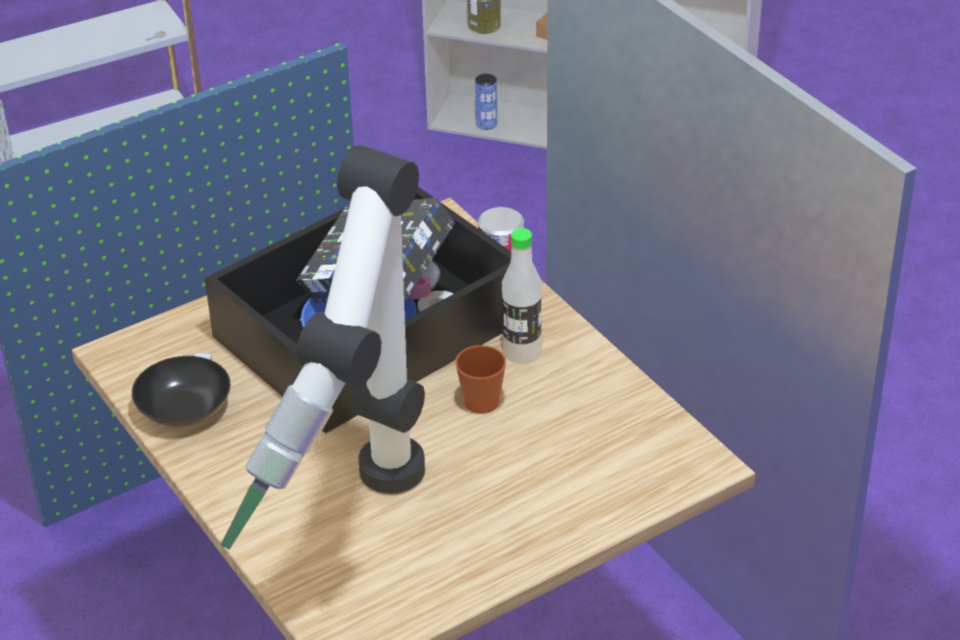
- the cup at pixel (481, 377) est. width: 6 cm
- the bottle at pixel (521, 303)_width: 6 cm
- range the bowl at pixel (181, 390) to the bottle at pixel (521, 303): 54 cm
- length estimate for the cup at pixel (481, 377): 10 cm
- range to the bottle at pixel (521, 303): 297 cm
